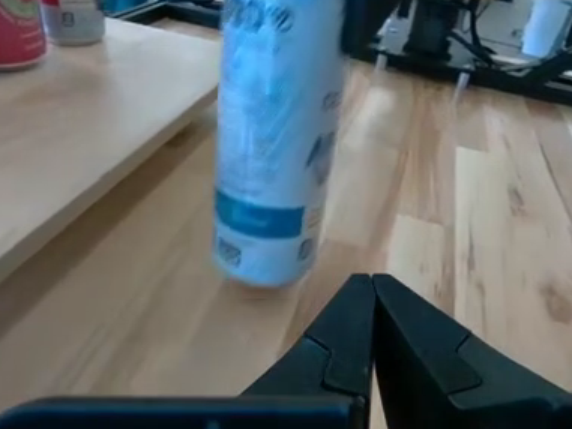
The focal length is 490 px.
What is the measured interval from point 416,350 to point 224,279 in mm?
220

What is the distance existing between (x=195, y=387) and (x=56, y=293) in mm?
95

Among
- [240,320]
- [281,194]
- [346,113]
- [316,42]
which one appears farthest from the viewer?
[346,113]

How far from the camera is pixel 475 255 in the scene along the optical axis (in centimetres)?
32.1

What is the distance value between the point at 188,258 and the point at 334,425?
0.265 meters

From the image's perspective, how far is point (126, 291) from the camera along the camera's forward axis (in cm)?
26.7

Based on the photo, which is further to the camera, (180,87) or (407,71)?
(407,71)

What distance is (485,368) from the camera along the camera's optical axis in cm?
6.2

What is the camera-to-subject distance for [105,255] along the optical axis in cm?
28.8

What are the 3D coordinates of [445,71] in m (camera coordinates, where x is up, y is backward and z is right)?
(0.185, -0.611, 0.205)

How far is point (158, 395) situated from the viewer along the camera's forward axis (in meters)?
0.221

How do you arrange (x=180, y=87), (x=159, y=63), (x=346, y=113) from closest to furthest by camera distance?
(x=180, y=87), (x=159, y=63), (x=346, y=113)

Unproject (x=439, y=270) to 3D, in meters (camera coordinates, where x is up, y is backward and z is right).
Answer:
(-0.036, -0.305, 0.098)

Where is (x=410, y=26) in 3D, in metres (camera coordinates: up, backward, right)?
(0.261, -0.658, 0.173)

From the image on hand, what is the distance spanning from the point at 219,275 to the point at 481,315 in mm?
154

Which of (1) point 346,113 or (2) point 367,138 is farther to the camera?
(1) point 346,113

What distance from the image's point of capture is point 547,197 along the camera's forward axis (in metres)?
0.398

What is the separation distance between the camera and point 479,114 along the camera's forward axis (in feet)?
1.755

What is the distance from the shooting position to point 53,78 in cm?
36.7

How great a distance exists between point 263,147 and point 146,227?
130mm

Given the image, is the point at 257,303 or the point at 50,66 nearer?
the point at 257,303

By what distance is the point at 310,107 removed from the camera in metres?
0.207

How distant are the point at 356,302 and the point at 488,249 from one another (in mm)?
273
